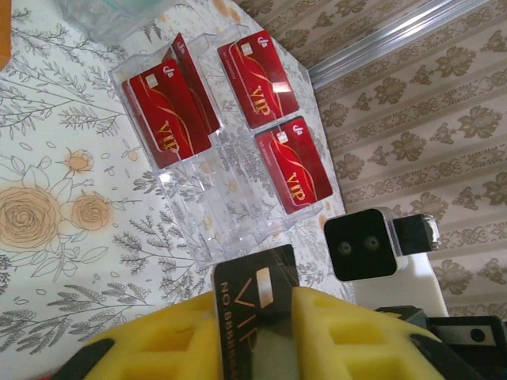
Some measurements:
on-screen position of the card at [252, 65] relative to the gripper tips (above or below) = above
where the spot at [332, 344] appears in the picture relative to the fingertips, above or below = below
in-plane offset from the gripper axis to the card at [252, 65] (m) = 0.007 to the left, 0.050 up
